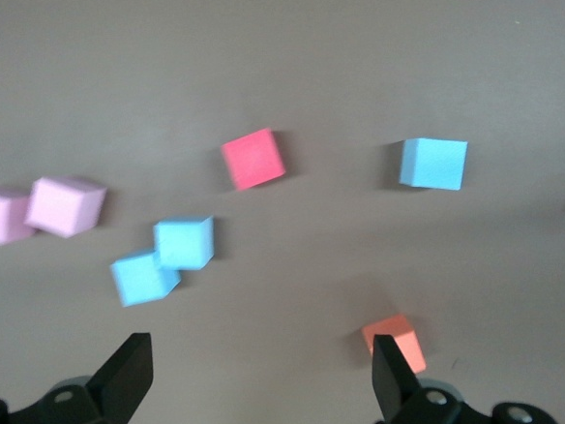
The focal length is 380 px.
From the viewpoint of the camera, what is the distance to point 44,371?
1.934ft

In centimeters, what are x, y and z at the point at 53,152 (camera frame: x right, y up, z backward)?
(-32.8, 8.5, -53.6)

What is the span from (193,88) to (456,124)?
366 millimetres

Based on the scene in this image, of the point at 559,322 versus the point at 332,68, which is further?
the point at 559,322

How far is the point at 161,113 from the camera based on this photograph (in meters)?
0.524

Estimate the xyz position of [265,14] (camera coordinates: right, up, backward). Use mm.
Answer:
(-23, 264, -500)

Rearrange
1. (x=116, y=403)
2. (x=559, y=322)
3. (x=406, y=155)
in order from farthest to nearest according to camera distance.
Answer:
(x=559, y=322), (x=406, y=155), (x=116, y=403)

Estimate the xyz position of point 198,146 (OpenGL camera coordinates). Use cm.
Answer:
(-11.8, 9.2, -52.9)

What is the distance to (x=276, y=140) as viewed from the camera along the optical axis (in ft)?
1.723

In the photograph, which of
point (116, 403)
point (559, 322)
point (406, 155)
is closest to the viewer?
point (116, 403)

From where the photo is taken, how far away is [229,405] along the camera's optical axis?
59.1cm

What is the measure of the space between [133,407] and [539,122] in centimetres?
59.0

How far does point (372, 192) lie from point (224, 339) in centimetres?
31.4

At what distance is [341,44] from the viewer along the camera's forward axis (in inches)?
19.81

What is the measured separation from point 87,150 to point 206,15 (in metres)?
0.251

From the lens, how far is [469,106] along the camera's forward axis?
511mm

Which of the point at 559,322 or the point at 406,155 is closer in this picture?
the point at 406,155

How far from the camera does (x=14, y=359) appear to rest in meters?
0.588

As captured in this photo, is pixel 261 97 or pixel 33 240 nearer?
pixel 261 97

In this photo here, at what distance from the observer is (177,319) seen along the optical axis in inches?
22.48

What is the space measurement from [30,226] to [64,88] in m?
0.205

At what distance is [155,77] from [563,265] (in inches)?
25.36

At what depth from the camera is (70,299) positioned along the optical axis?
1.872 ft
